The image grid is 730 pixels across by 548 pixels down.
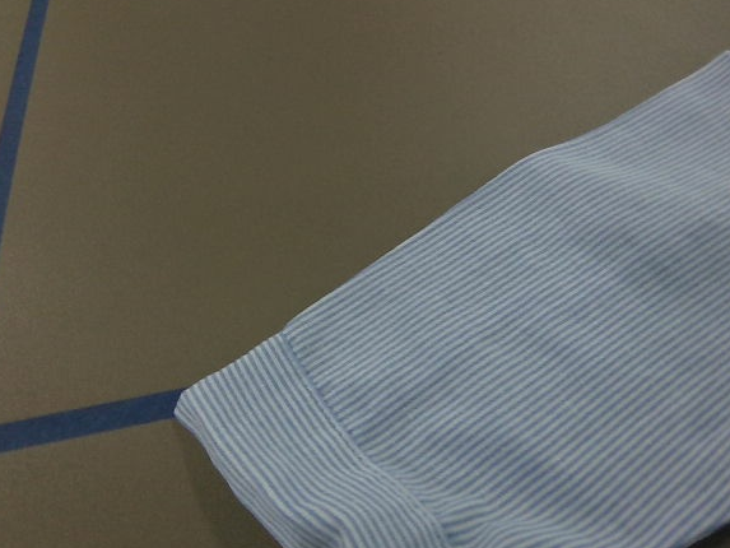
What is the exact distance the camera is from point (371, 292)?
0.698 ft

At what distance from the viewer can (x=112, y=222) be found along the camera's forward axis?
241mm

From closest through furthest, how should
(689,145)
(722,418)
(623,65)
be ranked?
(722,418), (689,145), (623,65)

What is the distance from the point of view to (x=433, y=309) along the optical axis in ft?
0.679

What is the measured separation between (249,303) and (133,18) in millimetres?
201

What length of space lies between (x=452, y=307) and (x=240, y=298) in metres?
0.077

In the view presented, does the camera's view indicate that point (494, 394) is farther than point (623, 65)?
No

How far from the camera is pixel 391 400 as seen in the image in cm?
18.9

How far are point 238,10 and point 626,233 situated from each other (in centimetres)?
23.1

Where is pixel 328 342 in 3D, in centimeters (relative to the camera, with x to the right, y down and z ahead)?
(-1.3, 2.3, 20.2)

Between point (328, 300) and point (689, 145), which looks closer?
point (328, 300)

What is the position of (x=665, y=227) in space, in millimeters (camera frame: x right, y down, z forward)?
(114, -18, 223)

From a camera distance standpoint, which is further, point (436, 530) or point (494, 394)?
point (494, 394)

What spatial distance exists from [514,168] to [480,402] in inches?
3.98

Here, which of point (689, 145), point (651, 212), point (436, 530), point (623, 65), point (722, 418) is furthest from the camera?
point (623, 65)

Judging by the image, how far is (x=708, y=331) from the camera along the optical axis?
0.198m

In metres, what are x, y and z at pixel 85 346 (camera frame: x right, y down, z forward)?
(-0.098, 0.025, 0.209)

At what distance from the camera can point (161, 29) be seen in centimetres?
31.6

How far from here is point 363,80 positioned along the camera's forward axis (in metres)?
0.283

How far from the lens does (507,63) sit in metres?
0.285

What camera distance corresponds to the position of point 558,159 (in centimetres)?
24.4

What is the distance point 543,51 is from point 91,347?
0.239 meters

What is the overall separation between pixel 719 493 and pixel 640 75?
190mm
